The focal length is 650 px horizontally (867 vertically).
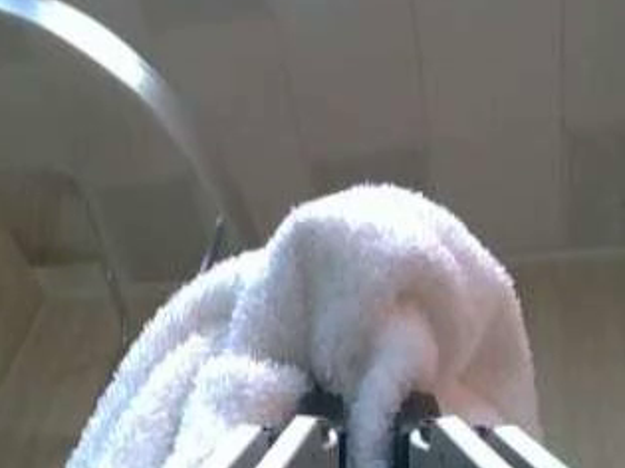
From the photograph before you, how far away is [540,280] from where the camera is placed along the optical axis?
153.7 cm

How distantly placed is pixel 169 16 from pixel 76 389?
752mm

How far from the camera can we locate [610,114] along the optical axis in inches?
53.86

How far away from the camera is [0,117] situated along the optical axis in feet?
5.286

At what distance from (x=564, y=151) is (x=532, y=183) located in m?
0.090

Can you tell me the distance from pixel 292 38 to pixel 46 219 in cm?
61.0

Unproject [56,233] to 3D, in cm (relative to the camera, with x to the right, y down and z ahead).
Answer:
(-55.7, -0.4, 142.5)

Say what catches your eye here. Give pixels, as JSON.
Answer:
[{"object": "towel", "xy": [350, 290]}]

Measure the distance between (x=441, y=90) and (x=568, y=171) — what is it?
330 millimetres

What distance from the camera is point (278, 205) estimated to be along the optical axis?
1578 millimetres

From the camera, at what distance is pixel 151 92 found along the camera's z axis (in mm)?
1099

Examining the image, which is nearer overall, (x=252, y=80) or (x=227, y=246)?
(x=227, y=246)

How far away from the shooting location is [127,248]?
1762 mm

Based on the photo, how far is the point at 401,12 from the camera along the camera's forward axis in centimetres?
132.9

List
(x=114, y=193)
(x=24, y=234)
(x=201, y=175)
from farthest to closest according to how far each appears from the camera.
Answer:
1. (x=114, y=193)
2. (x=24, y=234)
3. (x=201, y=175)

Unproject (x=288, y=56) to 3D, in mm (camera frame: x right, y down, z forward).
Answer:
(-52, -294, 1412)

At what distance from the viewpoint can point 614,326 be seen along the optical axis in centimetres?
142.0

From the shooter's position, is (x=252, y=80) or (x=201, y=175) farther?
(x=252, y=80)
